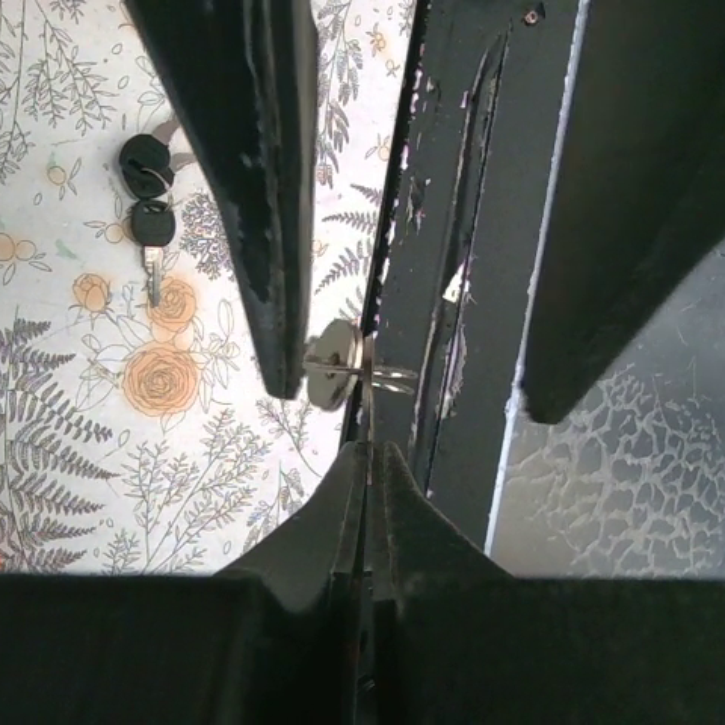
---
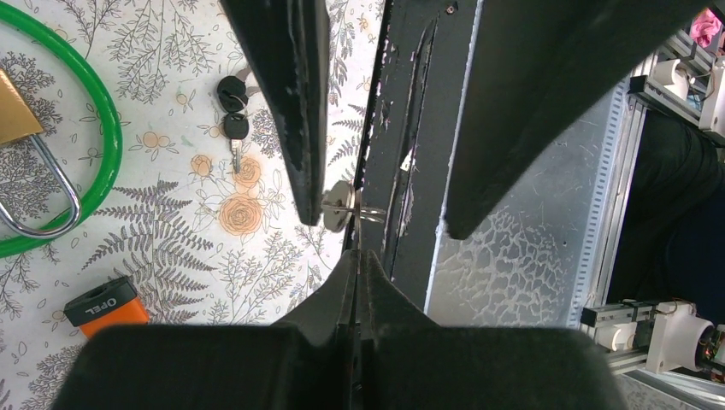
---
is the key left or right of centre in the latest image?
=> left
